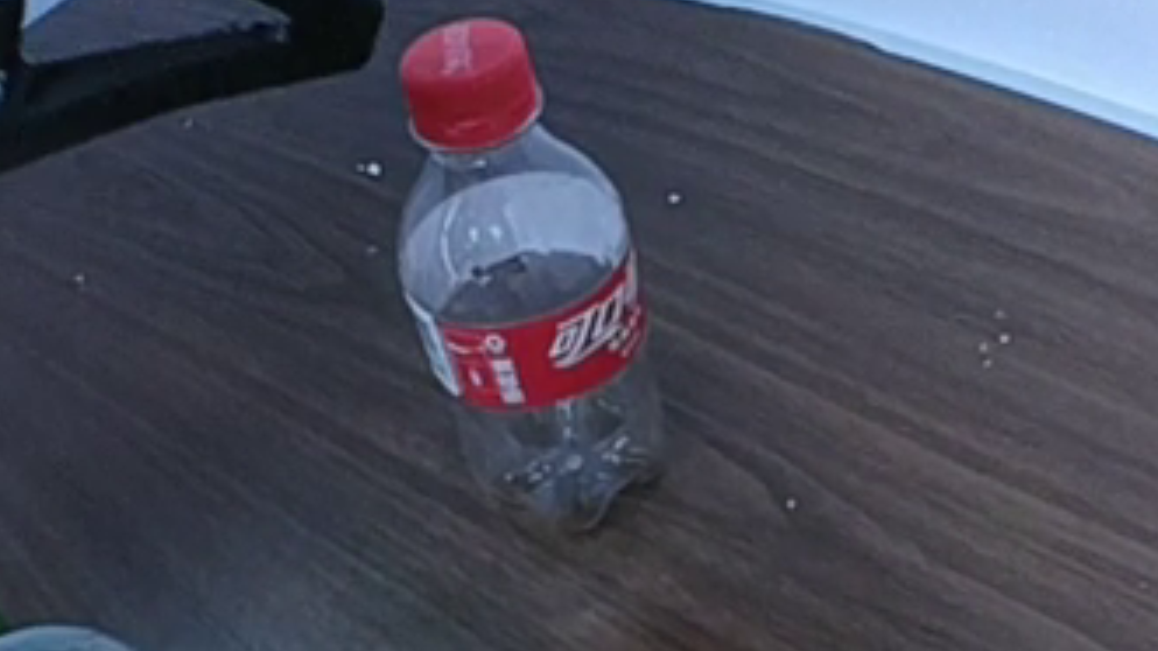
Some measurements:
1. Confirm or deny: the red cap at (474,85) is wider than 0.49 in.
yes
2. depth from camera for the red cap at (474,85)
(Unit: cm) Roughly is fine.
approx. 25 cm
